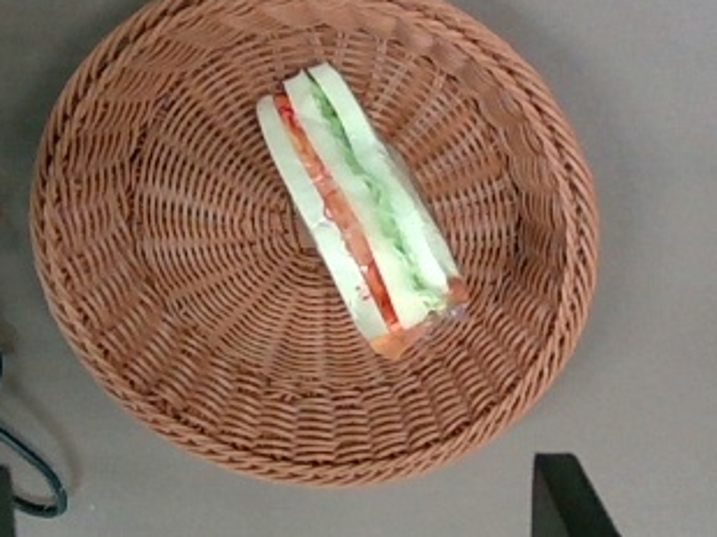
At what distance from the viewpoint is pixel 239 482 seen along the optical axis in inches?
23.99

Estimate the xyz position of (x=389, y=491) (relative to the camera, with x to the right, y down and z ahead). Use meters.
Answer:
(0.021, 0.143, 0.601)

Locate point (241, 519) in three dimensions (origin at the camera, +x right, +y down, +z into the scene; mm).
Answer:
(-77, 165, 623)

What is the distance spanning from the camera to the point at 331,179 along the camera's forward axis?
0.424 metres

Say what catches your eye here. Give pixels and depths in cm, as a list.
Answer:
- round reddish-brown basket [158, 297]: 53.3 cm
- sandwich [357, 204]: 41.2 cm

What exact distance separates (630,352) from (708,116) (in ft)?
0.494

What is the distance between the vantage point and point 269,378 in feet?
1.809

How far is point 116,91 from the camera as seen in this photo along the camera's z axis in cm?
44.9

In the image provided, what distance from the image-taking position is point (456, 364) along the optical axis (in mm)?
525

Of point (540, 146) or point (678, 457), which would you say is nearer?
point (540, 146)

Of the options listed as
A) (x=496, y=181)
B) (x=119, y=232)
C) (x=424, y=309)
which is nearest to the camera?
(x=424, y=309)

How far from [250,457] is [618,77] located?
294 mm

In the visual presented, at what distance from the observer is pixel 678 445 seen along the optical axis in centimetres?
56.4

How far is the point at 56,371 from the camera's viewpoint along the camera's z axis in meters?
0.582

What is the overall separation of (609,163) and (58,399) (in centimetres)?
37.3

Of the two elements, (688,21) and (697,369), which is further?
(697,369)

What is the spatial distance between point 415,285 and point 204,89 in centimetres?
17.1

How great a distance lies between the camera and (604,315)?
52.8cm
